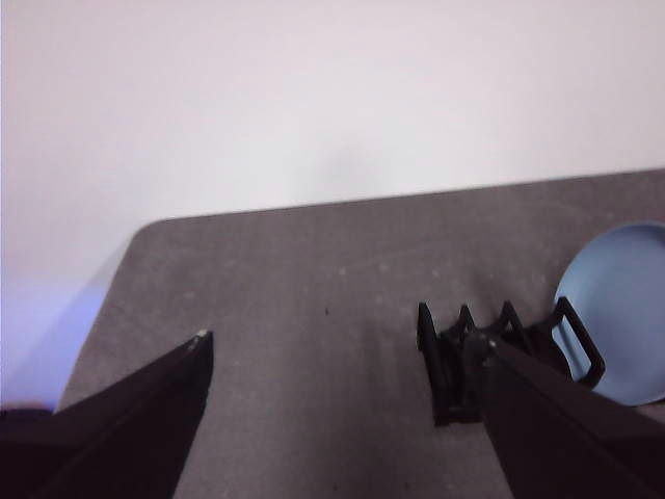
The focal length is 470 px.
Depth comparison of the blue plate at column 623, row 323 and point column 308, row 343: the farther is point column 308, row 343.
In camera coordinates, point column 182, row 222 has a depth of 35.2 inches.
Point column 525, row 326 has a depth from the camera of 25.1 inches.
